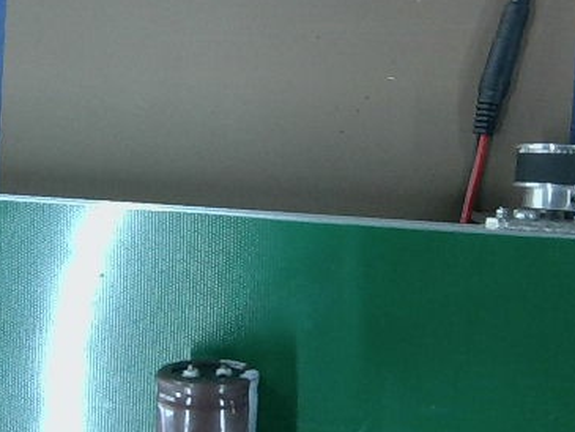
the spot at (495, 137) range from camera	27.5 cm
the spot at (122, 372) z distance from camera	23.3 cm
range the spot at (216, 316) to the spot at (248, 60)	11.1 cm
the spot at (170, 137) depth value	29.4 cm
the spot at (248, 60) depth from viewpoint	28.9 cm
